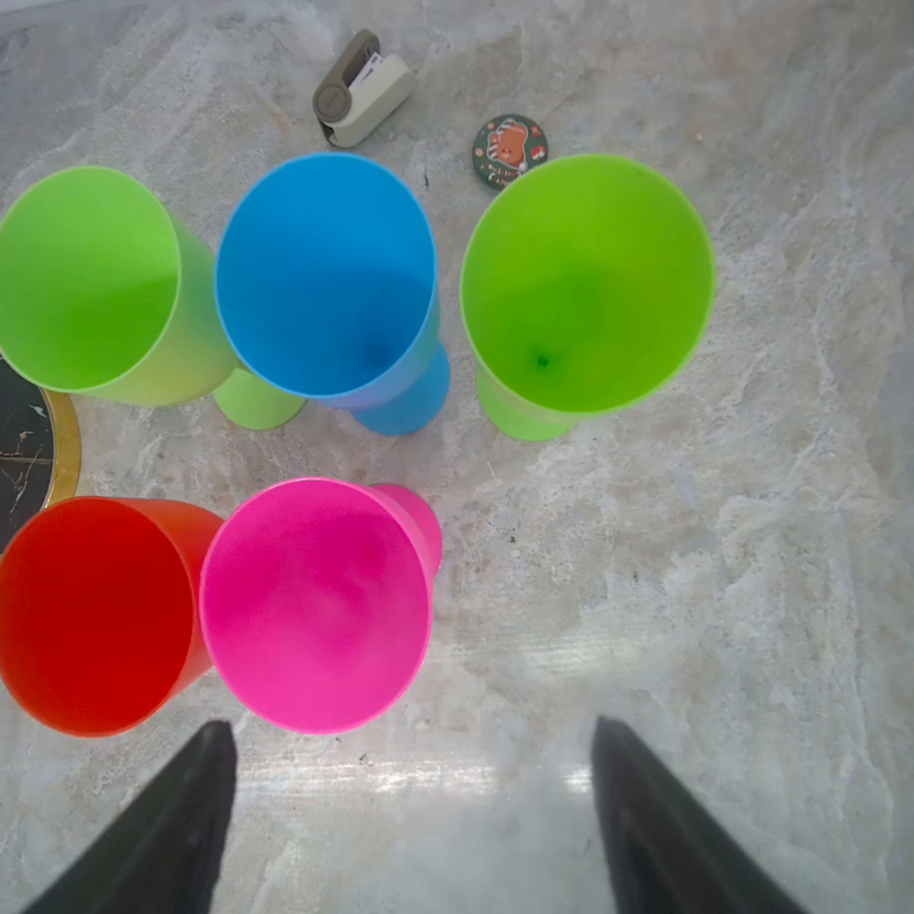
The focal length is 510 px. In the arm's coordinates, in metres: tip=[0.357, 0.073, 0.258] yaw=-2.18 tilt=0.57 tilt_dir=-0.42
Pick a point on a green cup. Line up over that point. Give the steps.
Green cup: pixel (98, 274)
Going straight down, the gripper lands at: (451, 573)
Gap right in the image ≈ -0.154 m
Gap up in the image ≈ 0.141 m
Image right, in the arm's axes = (cos(yaw), sin(yaw)) = (cos(-2.18), sin(-2.18)) = (-0.572, -0.820)
Image up, in the arm's axes = (-sin(yaw), cos(yaw)) = (0.820, -0.572)
Move = gap right × image right + gap up × image up = -0.154 × (-0.572, -0.820) + 0.141 × (0.820, -0.572) = (0.204, 0.046) m
Goal = tip + move = (0.357, 0.073) + (0.204, 0.046) = (0.561, 0.119) m
Distance to move = √(0.204² + 0.046²) = 0.209 m
Lined up before the move (within 0.02 m)? 0.209 ≥ 0.02, so no
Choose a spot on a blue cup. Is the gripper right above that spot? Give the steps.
Blue cup: pixel (327, 252)
Going straight down, the gripper lands at: (451, 573)
Gap right in the image ≈ -0.049 m
Gap up in the image ≈ 0.145 m
Image right, in the arm's axes = (cos(yaw), sin(yaw)) = (cos(-2.18), sin(-2.18)) = (-0.572, -0.820)
Image up, in the arm's axes = (-sin(yaw), cos(yaw)) = (0.820, -0.572)
Move = gap right × image right + gap up × image up = -0.049 × (-0.572, -0.820) + 0.145 × (0.820, -0.572) = (0.147, -0.043) m
Goal = tip + move = (0.357, 0.073) + (0.147, -0.043) = (0.504, 0.030) m
Distance to move = √(0.147² + (-0.043)²) = 0.153 m
Lined up (within 0.02 m)? 0.153 ≥ 0.02, so no
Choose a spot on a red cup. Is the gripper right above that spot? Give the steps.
Red cup: pixel (98, 649)
Going straight down, the gripper lands at: (451, 573)
Gap right in the image ≈ -0.146 m
Gap up in the image ≈ -0.016 m
Image right, in the arm's axes = (cos(yaw), sin(yaw)) = (cos(-2.18), sin(-2.18)) = (-0.572, -0.820)
Image up, in the arm's axes = (-sin(yaw), cos(yaw)) = (0.820, -0.572)
Move = gap right × image right + gap up × image up = -0.146 × (-0.572, -0.820) + (-0.016) × (0.820, -0.572) = (0.070, 0.129) m
Goal = tip + move = (0.357, 0.073) + (0.070, 0.129) = (0.427, 0.202) m
Distance to move = √(0.070² + 0.129²) = 0.147 m
Lined up (within 0.02 m)? 0.147 ≥ 0.02, so no
